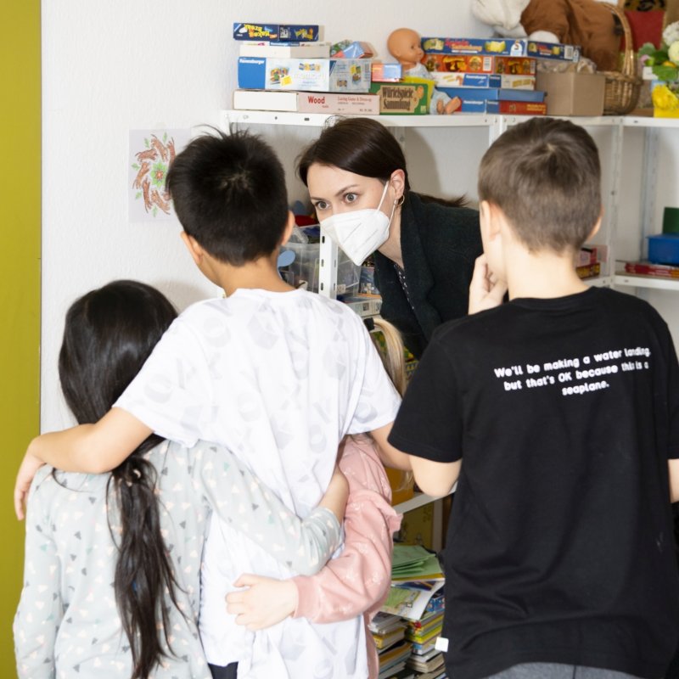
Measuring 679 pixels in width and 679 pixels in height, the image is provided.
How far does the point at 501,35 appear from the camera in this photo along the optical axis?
305 cm

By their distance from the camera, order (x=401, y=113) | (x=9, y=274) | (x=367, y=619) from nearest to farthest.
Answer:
(x=367, y=619) < (x=9, y=274) < (x=401, y=113)

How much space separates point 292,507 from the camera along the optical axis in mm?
1231

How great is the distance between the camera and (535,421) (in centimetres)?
105

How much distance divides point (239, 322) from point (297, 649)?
1.40 feet

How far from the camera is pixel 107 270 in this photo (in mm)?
2098

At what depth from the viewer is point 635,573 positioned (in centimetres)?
108

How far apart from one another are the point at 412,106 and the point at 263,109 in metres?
0.39

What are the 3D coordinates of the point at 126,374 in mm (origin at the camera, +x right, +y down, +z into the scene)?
(-278, 46, 1255)

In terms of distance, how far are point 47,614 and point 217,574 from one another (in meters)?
0.22

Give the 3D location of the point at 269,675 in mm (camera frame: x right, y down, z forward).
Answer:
(-88, 423, 1210)

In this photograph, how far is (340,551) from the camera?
4.30ft

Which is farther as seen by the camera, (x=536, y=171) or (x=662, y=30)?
(x=662, y=30)

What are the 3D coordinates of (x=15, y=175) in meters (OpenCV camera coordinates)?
(-0.63, -0.32, 1.86)

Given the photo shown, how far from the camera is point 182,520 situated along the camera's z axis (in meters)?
1.21

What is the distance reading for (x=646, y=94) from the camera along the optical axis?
318 centimetres

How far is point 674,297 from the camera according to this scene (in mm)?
3570

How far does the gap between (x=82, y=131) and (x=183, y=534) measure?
1.09 meters

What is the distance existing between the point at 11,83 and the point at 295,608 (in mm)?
1186

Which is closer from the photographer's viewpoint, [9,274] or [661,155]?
[9,274]

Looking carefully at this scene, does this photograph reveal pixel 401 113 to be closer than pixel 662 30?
Yes

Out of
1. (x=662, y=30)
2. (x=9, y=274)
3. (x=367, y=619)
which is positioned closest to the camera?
(x=367, y=619)

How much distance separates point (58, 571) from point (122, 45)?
4.11 ft
